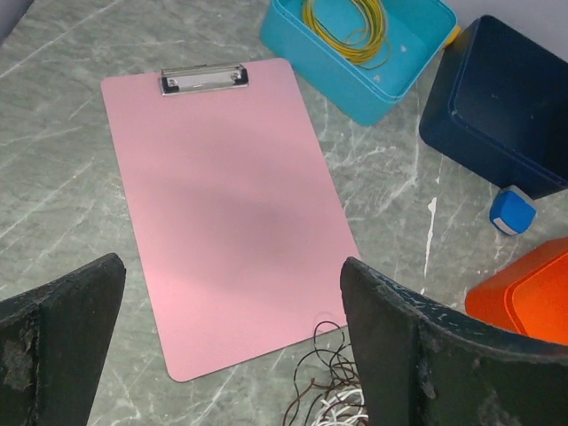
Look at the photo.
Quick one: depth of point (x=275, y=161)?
41.9 cm
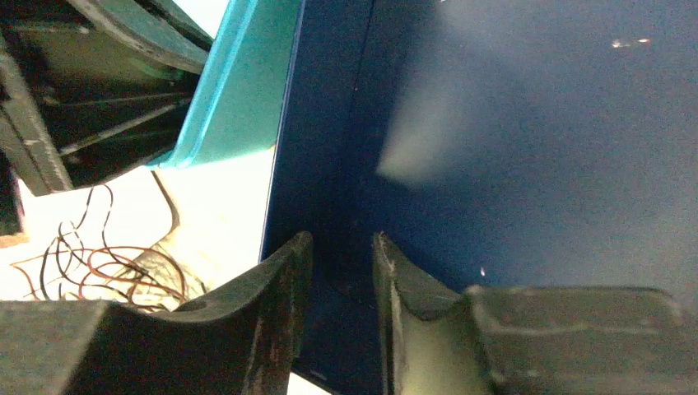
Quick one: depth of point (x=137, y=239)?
23.2 cm
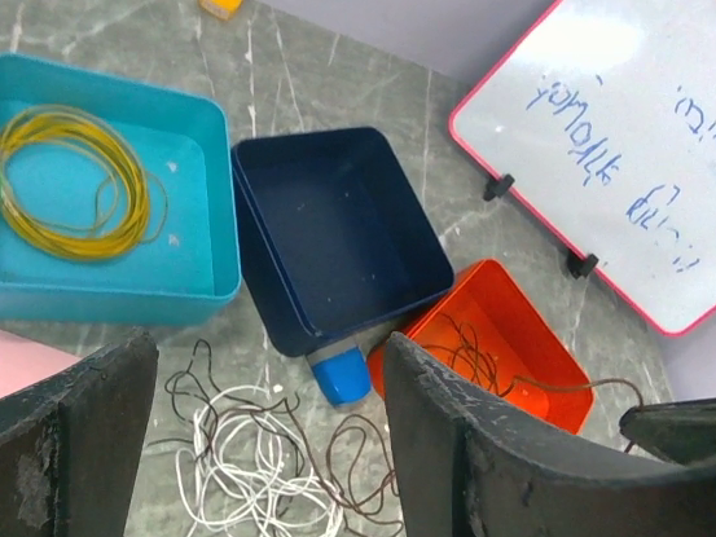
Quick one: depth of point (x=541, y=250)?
75.6 cm
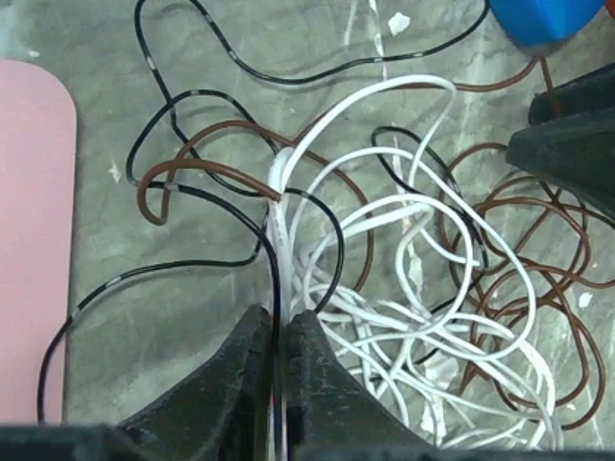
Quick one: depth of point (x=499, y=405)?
24.5 cm
